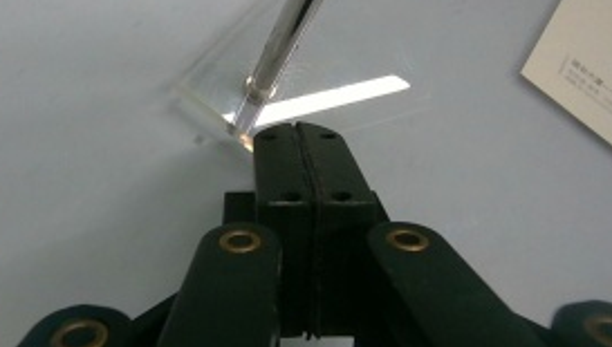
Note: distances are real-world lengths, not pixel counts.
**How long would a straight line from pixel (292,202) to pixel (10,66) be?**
69mm

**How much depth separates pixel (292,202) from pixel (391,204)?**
30mm

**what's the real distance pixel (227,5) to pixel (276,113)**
36mm

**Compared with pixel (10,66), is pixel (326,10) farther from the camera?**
Yes

